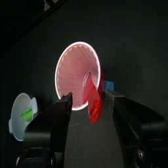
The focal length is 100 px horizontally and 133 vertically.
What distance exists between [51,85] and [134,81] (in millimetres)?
263

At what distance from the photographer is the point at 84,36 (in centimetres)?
32.0

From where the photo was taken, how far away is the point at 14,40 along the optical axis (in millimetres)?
479

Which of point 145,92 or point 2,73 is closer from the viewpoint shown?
point 145,92

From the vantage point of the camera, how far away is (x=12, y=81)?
482mm

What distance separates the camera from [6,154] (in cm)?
43.7

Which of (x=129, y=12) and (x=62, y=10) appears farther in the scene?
(x=62, y=10)

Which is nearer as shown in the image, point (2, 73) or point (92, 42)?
point (92, 42)

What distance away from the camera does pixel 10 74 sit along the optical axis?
1.629ft

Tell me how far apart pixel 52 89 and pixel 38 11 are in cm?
23.8

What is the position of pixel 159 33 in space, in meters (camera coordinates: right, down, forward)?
(0.169, -0.085, 0.229)

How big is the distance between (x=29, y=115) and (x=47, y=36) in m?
0.231

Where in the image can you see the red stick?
(92,98)

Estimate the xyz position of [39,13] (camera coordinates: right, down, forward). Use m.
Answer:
(-0.175, -0.205, 0.398)

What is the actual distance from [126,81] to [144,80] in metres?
0.039

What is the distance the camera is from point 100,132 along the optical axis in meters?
0.268

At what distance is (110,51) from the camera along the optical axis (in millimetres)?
278

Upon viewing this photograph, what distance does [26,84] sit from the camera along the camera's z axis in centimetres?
43.1
